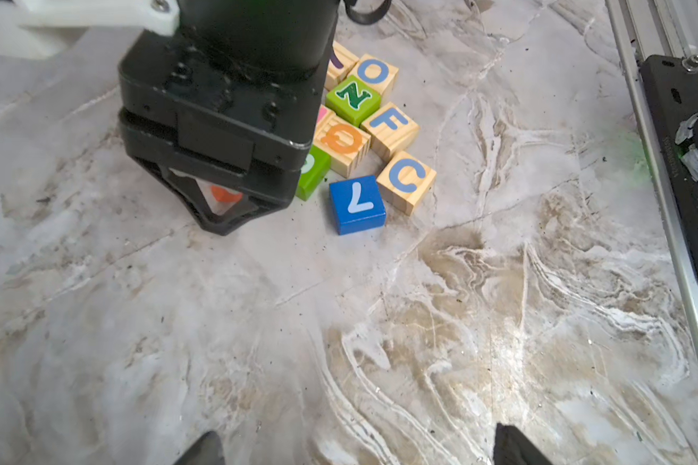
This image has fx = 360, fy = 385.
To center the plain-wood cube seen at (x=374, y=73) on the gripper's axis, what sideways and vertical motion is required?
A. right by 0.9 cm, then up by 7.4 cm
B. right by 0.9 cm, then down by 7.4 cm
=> A
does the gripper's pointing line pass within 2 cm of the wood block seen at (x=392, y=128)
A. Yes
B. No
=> B
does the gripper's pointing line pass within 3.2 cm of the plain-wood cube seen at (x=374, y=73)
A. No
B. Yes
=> A
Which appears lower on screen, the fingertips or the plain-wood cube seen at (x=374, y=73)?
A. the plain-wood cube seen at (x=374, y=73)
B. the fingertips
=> B
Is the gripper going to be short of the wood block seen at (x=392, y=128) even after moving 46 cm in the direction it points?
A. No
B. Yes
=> A
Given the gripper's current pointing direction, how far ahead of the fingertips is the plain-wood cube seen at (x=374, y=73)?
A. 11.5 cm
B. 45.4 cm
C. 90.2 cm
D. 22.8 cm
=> D
